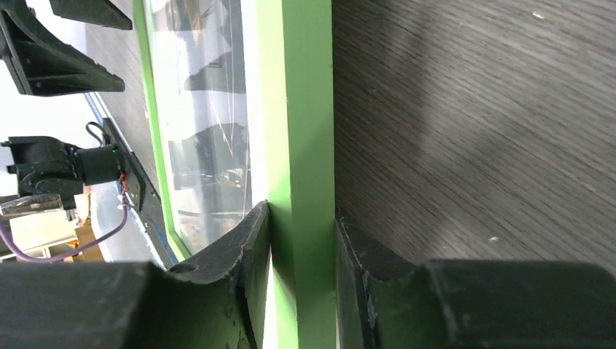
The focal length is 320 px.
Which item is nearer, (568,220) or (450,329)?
(450,329)

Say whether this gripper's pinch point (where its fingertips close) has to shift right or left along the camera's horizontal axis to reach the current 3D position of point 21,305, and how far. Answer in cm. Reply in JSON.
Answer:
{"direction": "left", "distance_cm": 2.6}

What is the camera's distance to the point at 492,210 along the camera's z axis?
13.8cm

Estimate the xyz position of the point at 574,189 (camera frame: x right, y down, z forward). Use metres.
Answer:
(0.099, 0.005, 0.116)

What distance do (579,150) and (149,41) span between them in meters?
0.40

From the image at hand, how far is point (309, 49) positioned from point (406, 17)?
0.215ft

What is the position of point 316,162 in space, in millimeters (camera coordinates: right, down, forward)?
(2, -5, 120)

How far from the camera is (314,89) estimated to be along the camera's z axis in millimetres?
115

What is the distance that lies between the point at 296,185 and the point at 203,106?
7.95 inches

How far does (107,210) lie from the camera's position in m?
0.71

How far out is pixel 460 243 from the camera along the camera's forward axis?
5.98 inches

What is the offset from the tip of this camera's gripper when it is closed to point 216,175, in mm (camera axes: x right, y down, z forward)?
(-83, -17, 139)

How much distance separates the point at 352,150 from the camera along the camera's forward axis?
187 millimetres

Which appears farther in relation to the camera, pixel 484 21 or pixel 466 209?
pixel 466 209

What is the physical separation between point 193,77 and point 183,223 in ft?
0.60

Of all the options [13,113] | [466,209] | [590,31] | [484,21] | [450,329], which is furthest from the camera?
[13,113]

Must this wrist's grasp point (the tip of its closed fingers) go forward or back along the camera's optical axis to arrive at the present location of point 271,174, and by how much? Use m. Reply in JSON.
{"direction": "back", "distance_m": 0.024}

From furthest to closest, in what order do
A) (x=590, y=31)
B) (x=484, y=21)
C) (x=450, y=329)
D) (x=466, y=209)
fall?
1. (x=466, y=209)
2. (x=484, y=21)
3. (x=590, y=31)
4. (x=450, y=329)

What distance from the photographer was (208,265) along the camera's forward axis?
0.08 m

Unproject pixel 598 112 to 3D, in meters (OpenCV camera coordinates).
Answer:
(0.100, -0.022, 0.107)

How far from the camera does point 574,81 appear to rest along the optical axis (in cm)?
11.0

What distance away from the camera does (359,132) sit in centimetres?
18.1

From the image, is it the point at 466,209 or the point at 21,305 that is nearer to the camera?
the point at 21,305

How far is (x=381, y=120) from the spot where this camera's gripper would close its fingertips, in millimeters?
66

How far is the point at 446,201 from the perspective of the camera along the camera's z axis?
153 millimetres

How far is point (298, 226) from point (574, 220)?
0.345 feet

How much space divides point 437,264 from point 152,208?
0.53 meters
